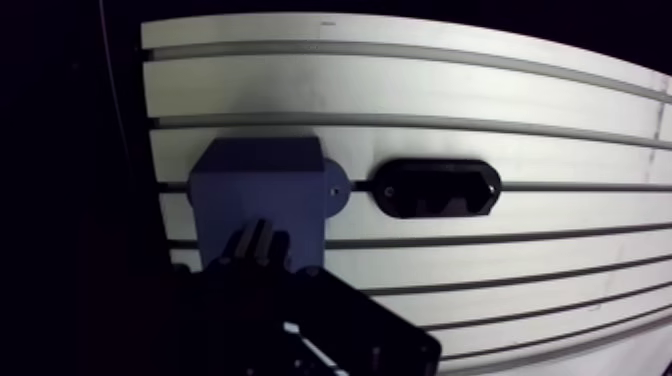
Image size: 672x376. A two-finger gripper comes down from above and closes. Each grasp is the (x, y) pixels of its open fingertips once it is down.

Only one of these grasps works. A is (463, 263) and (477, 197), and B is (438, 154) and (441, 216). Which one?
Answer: B

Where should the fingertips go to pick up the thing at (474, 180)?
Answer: [[434, 220], [441, 150]]

